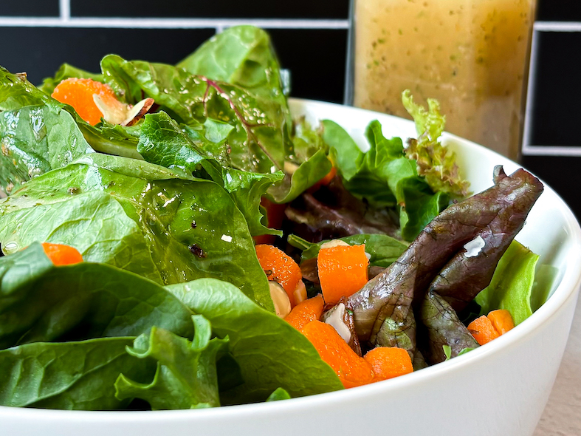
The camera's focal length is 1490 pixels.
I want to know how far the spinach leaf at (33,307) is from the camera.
About 38.4 centimeters from the camera.
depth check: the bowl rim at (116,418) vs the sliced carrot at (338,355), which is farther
The sliced carrot, it's more distant.
